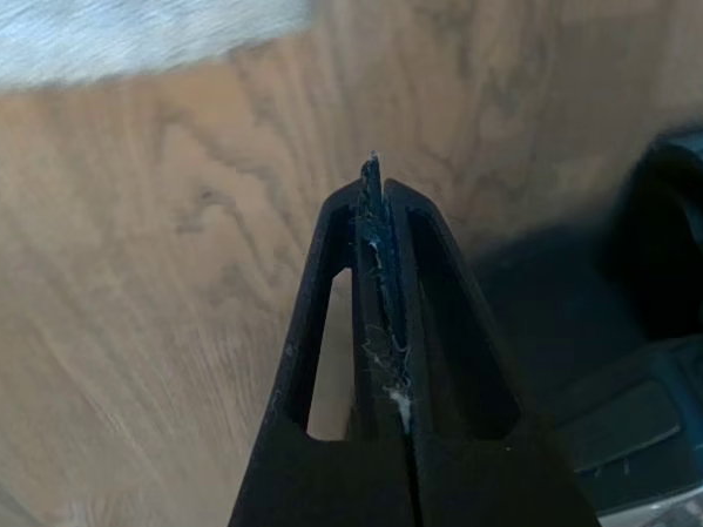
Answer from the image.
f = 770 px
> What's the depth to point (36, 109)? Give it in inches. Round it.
16 inches
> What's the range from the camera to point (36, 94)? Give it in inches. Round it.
16 inches
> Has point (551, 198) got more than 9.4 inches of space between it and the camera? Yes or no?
yes
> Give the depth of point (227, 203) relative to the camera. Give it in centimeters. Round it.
52 centimeters
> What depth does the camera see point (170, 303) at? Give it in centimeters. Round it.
59 centimeters
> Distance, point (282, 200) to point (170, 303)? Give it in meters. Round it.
0.14 meters
